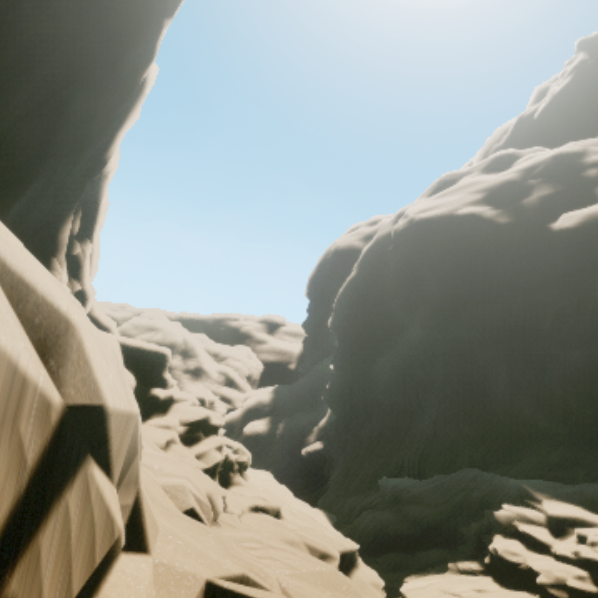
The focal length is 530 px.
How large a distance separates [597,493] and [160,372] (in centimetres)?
1833

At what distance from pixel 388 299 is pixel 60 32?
38.9 metres

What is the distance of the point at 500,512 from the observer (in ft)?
69.9

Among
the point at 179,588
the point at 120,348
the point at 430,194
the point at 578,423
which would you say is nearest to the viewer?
the point at 179,588

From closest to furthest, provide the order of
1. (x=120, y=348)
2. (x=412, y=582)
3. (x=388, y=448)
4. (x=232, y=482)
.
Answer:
(x=120, y=348) < (x=232, y=482) < (x=412, y=582) < (x=388, y=448)

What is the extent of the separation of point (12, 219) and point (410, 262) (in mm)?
33961

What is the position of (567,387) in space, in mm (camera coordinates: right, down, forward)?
(13836, 4830, 29106)

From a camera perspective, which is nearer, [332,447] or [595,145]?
[595,145]

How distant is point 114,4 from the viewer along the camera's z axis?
1781cm

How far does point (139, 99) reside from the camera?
22427mm

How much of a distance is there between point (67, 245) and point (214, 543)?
25.3 metres

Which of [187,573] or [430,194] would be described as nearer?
[187,573]

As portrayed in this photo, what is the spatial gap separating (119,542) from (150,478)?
2.47 meters

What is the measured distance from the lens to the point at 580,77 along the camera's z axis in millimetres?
62461

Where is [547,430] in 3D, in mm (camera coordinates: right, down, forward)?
(13824, 7634, 31031)

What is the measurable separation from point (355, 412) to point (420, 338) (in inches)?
522

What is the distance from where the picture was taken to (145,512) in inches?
114

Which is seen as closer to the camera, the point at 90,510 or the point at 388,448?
the point at 90,510

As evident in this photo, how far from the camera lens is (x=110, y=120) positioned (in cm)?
2182

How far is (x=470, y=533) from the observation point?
2275 centimetres

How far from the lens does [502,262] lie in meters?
39.5

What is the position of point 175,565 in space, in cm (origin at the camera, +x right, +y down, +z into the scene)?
(-72, 156, 289)

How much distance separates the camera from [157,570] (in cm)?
279
